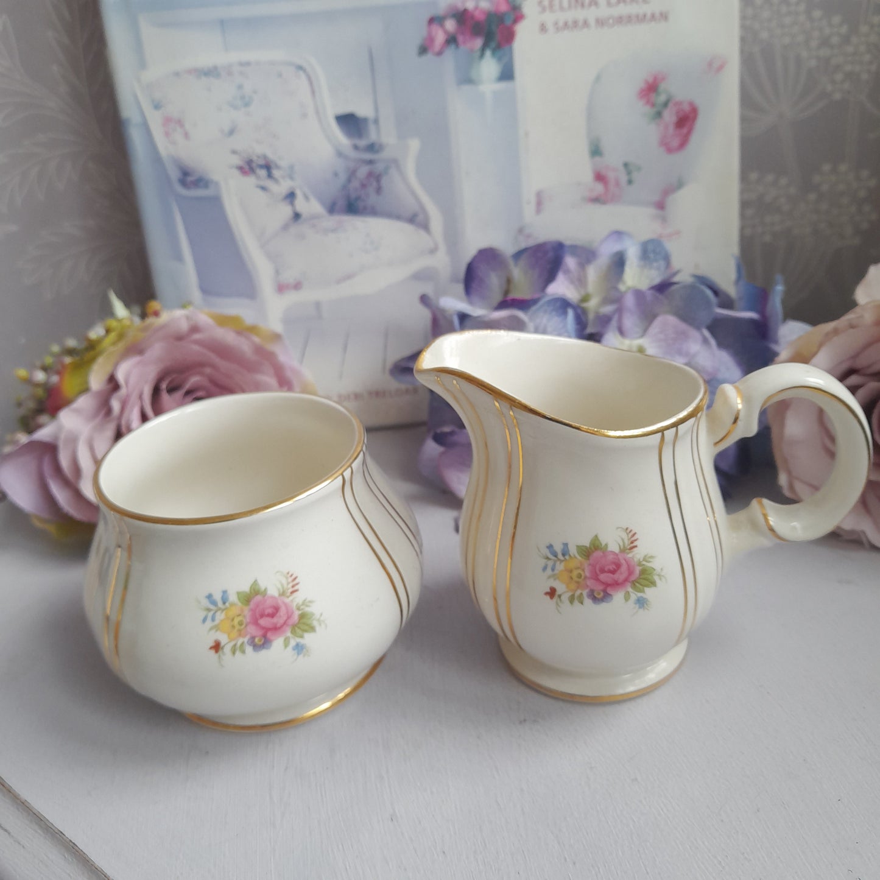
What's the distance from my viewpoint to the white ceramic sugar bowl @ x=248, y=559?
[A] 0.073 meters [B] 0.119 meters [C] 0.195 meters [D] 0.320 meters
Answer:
[D] 0.320 meters
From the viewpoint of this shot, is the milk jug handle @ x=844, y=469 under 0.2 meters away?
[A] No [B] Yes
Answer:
[A] No
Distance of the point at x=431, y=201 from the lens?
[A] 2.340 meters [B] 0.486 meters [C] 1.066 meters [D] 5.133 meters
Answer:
[B] 0.486 meters
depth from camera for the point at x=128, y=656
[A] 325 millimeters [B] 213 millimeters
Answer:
[A] 325 millimeters
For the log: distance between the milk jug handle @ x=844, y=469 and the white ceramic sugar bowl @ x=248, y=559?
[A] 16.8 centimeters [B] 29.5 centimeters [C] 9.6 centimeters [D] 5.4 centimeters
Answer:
[A] 16.8 centimeters
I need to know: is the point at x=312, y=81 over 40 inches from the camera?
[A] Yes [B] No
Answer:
[B] No
